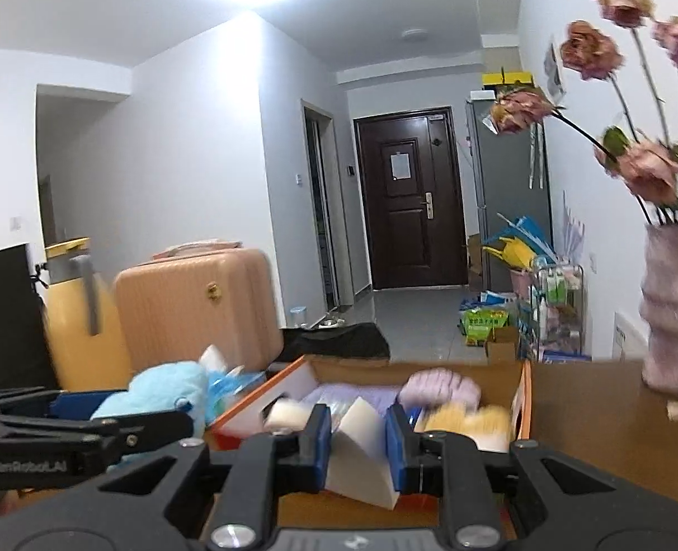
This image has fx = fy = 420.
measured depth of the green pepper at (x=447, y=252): not found
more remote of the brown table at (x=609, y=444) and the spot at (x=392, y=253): the spot at (x=392, y=253)
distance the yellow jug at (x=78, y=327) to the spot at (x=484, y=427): 59.2 centimeters
